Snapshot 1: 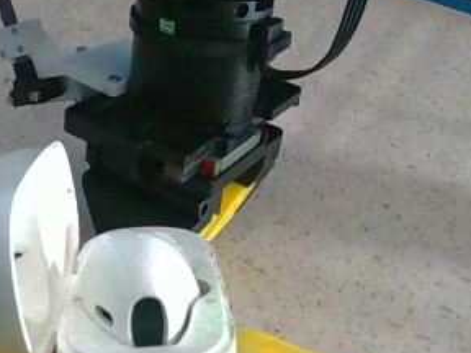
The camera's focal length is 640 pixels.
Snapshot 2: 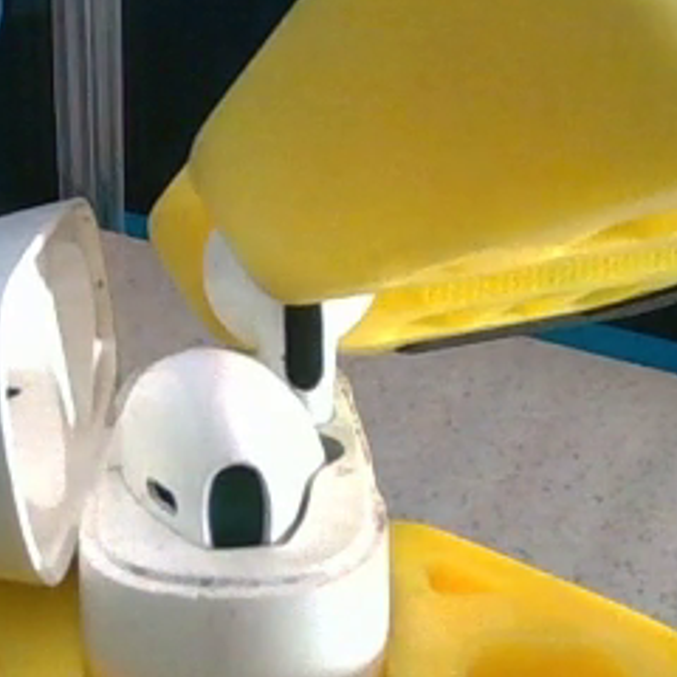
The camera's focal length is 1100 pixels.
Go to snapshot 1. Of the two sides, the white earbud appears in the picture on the left.
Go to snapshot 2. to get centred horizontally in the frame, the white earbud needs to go right.
